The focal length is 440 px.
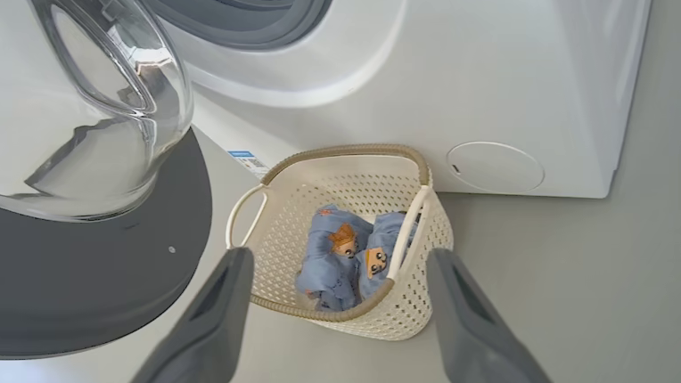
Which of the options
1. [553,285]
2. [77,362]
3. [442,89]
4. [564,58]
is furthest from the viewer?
[77,362]

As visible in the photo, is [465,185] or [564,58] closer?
[564,58]

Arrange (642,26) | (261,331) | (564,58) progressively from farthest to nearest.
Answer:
(261,331)
(642,26)
(564,58)

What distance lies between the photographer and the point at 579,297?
1.491 ft

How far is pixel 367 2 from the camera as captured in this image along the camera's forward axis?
15.10 inches

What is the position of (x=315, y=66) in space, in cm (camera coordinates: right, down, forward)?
(-2.8, -14.0, 49.6)

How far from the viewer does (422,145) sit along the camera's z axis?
520 millimetres

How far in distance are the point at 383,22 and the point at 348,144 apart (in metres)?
0.219

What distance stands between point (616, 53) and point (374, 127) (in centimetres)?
25.4

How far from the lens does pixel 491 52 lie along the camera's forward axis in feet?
1.168

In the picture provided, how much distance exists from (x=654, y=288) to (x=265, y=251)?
45.7cm

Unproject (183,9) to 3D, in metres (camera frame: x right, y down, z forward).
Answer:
(-0.184, -0.214, 0.510)

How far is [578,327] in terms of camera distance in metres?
0.440

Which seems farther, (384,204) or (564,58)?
(384,204)

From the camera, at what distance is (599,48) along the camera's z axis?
0.384m

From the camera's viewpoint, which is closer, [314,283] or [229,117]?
[314,283]

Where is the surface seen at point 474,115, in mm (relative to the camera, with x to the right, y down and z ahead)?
(130, -73, 431)

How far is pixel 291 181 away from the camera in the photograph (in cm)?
66.0

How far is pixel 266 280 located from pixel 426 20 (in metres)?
0.419

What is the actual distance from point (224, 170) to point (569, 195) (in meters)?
0.717

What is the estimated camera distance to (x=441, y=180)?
56.9cm

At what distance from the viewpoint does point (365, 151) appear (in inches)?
22.40

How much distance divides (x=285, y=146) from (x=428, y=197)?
286 mm
